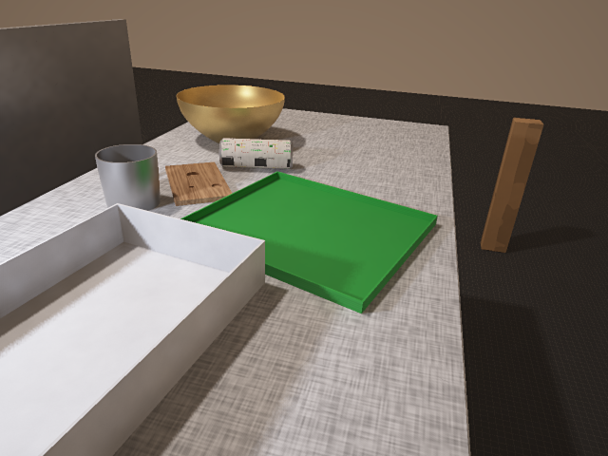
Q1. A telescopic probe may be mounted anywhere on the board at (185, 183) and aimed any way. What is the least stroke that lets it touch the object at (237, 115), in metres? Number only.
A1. 0.09

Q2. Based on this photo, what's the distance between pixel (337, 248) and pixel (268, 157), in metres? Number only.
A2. 0.30

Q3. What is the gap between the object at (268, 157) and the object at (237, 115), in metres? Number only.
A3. 0.05

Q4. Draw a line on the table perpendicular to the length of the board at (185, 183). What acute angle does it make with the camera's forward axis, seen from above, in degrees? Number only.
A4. 69

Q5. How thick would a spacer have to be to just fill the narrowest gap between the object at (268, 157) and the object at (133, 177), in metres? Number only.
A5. 0.15

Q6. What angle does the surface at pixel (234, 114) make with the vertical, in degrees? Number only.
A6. 11

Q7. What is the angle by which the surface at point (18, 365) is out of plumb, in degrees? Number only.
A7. 90

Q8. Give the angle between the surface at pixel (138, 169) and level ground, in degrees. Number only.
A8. 89

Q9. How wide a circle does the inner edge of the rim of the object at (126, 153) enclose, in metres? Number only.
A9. 0.08

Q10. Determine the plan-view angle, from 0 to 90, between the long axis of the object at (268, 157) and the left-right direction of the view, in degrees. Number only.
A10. 1

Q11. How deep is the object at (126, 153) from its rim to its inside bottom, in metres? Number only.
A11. 0.07

